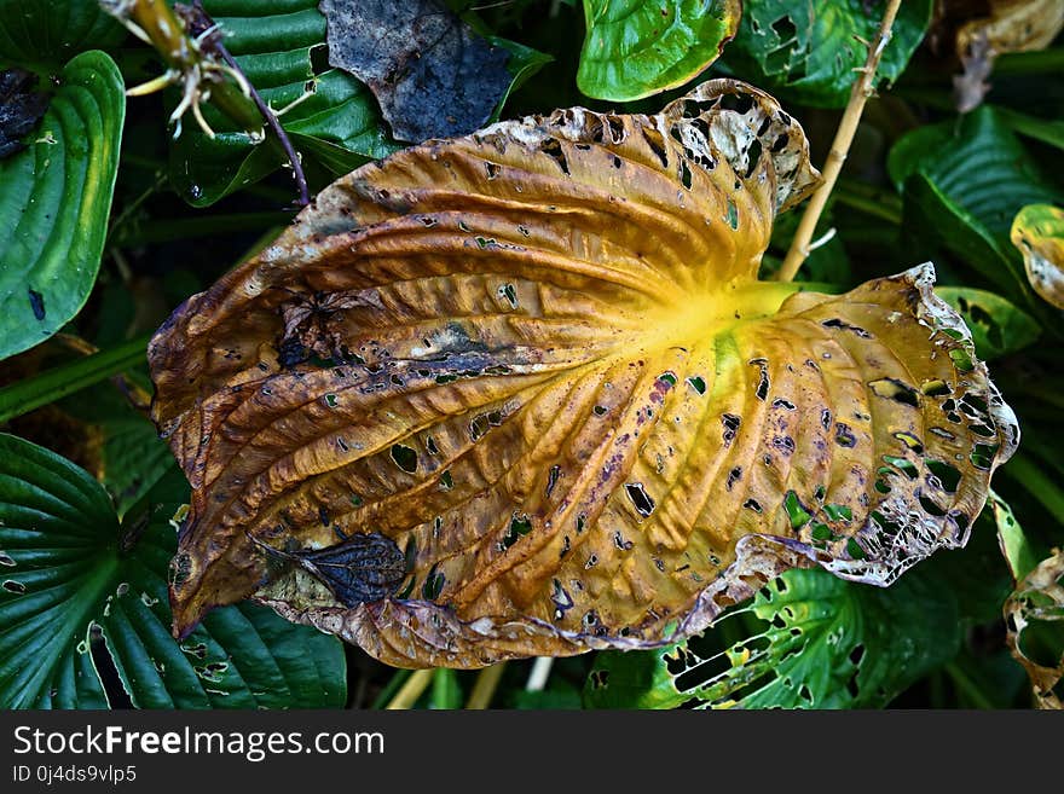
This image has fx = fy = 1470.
Input: Quick one: depth of the withered brown leaf fragment near <567, 394>, in centimetres?
Output: Approximately 44.2 cm.
Input: Depth ordering question: the green leaf near <794, 649> in front of the spot at pixel <752, 484> relative to the camera? (yes/no)
Output: No.
Input: Tell me if the spot at pixel <527, 440> is beyond 100 cm from the camera. (yes/no)
Output: No.
Input: Find the distance between the spot at pixel <41, 152> and the camera. (Unit: centimetres)
Output: Approximately 46.1 cm.
Input: 81 cm — is the spot at pixel <551, 546> closer than that to the camera? (yes/no)
Output: Yes.
